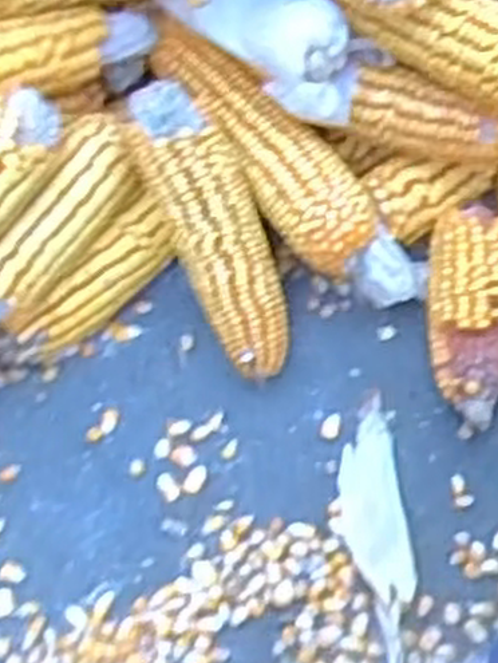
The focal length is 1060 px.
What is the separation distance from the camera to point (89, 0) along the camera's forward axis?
587 millimetres

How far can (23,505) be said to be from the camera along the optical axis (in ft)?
1.966

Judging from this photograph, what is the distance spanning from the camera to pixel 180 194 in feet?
1.867

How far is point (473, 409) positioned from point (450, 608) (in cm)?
10.5

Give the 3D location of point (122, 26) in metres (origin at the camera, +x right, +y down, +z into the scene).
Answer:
(-0.070, -0.169, 0.587)

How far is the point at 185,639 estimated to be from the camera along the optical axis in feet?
1.847

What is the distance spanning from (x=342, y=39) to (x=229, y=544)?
27.6 centimetres

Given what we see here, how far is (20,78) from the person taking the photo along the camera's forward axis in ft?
1.845

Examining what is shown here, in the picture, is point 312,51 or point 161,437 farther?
point 161,437

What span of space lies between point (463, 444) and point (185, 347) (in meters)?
0.170

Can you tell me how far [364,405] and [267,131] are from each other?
16.5cm

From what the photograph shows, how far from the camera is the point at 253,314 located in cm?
58.9

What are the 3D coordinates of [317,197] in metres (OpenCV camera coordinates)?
(0.038, -0.073, 0.578)

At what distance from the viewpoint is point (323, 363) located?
0.620 meters

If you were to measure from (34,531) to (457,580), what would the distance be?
0.226m

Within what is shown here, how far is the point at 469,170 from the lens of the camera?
0.616 m

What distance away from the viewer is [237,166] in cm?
57.8

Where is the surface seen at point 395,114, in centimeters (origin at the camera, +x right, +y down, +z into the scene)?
(8.3, -12.3, 59.0)

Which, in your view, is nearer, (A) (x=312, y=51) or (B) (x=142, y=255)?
(A) (x=312, y=51)
